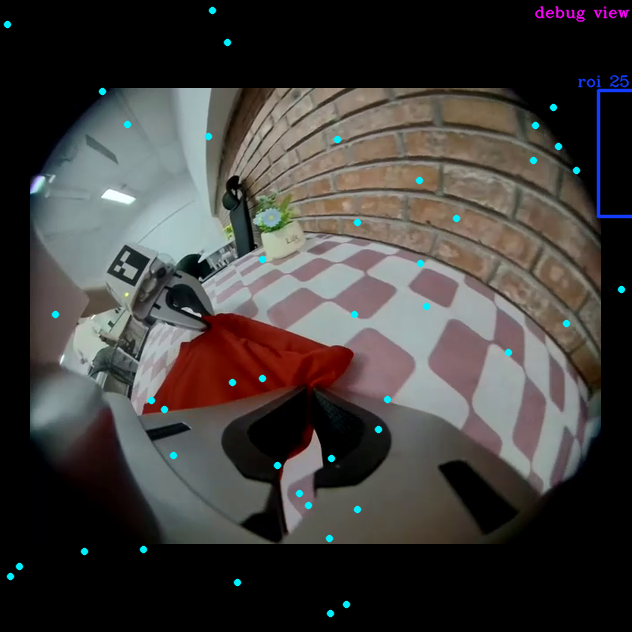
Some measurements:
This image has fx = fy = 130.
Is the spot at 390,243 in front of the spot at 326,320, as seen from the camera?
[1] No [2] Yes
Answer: [1]
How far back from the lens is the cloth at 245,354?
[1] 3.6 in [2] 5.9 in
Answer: [2]
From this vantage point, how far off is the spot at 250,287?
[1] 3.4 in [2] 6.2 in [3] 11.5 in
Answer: [3]
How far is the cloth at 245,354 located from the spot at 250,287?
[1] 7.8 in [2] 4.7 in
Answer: [1]
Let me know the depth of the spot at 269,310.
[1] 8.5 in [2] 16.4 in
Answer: [1]
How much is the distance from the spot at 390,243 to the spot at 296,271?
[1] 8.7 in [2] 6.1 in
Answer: [1]
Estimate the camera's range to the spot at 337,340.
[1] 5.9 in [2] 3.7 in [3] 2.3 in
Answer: [1]
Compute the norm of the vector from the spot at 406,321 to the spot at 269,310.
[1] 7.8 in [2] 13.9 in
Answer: [1]
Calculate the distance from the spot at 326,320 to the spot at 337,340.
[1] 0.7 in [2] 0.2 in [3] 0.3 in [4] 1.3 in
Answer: [4]
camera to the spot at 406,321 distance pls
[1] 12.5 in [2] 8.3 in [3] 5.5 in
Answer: [3]
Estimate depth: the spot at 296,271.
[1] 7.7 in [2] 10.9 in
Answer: [2]
